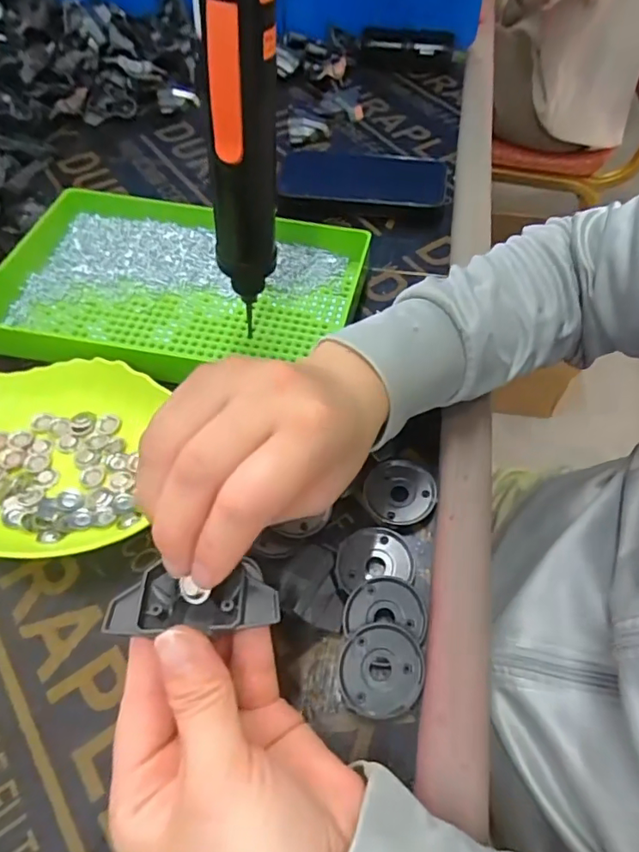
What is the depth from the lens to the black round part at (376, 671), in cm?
26.1
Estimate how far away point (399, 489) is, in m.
0.317
